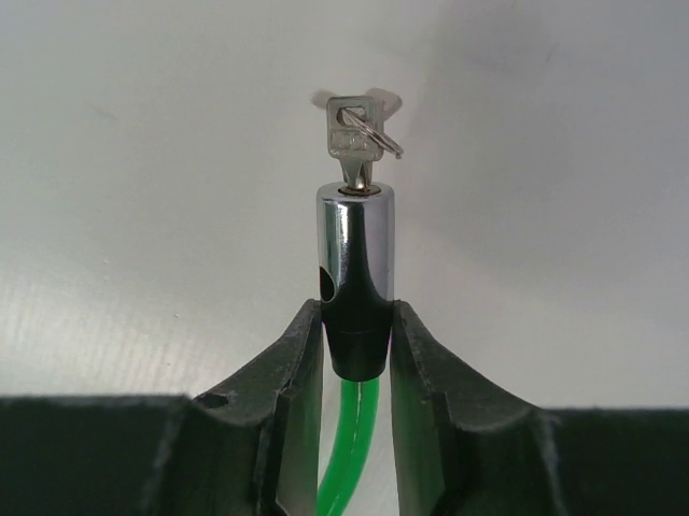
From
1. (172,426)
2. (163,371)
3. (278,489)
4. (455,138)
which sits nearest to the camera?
(172,426)

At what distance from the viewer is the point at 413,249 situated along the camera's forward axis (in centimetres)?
20.7

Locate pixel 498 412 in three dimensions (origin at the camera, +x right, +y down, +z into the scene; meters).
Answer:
(0.022, 0.022, 0.066)

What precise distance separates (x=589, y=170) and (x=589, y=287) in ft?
0.18

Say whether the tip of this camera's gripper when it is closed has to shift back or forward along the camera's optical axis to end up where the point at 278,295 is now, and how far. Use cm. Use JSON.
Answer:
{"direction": "forward", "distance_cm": 6.3}

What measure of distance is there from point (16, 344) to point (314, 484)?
184 mm

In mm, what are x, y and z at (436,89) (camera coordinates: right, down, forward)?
(39, -71, 194)

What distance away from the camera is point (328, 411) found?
0.726 ft

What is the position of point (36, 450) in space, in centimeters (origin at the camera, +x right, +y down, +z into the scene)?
(-2.1, 1.3, 3.3)

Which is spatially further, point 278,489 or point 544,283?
point 544,283

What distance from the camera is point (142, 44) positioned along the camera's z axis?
19.3 cm

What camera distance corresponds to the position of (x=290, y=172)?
0.662 feet

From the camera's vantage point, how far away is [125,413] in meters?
0.04

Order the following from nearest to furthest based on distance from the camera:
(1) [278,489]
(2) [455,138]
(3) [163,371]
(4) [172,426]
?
(4) [172,426] < (1) [278,489] < (2) [455,138] < (3) [163,371]

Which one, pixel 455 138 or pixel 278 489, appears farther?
pixel 455 138

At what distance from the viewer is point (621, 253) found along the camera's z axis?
206 mm

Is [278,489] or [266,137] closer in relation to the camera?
[278,489]

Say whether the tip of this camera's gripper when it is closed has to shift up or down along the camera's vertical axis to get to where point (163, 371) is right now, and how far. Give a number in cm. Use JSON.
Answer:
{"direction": "down", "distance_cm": 3.6}

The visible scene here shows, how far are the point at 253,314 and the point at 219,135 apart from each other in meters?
0.08

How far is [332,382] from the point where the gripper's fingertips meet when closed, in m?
0.08

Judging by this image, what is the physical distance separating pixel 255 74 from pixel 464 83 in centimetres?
8.8

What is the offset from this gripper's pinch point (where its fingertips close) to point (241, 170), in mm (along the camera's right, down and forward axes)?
(-49, -55, 53)

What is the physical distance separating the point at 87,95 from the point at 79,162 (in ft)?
0.09

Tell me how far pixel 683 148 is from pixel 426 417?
0.653 feet

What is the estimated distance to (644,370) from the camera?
0.709 ft

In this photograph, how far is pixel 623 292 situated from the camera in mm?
209

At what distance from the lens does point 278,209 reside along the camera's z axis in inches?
8.06
